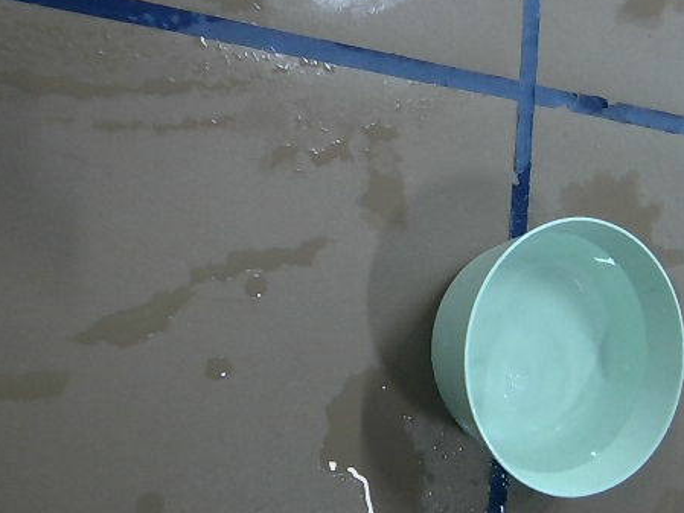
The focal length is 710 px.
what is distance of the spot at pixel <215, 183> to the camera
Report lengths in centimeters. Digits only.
29.0

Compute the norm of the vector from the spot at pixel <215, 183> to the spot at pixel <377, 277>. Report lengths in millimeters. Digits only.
85

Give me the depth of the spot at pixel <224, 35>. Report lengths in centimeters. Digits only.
29.2

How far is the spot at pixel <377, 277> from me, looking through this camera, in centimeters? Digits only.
32.2

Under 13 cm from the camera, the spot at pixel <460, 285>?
nope

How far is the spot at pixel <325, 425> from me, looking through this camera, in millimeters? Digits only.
310

